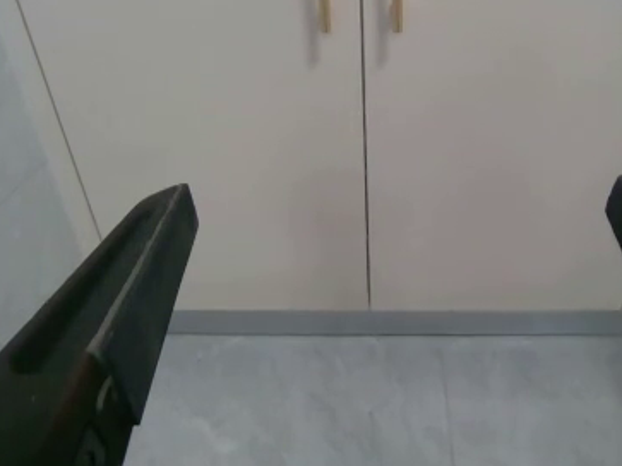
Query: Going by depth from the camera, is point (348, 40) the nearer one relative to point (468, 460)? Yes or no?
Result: yes
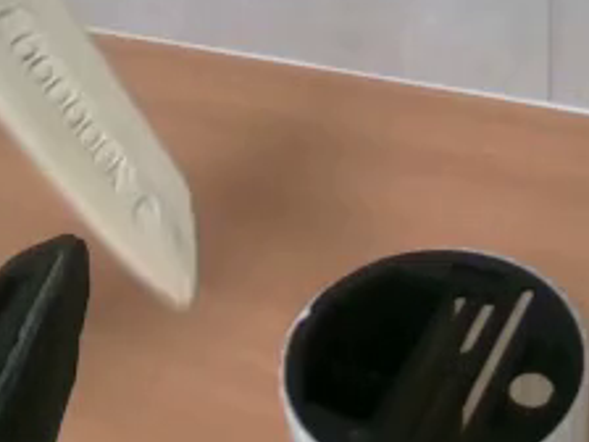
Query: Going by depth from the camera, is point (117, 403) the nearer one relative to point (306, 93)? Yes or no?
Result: yes
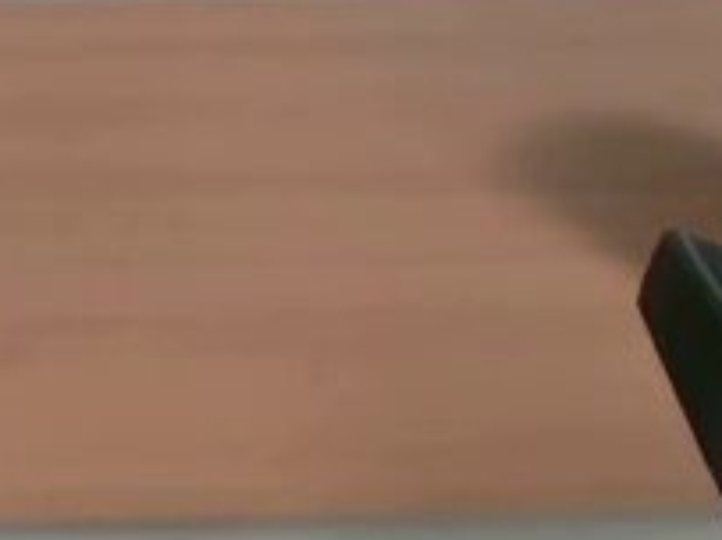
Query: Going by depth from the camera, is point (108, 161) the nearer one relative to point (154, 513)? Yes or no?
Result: no
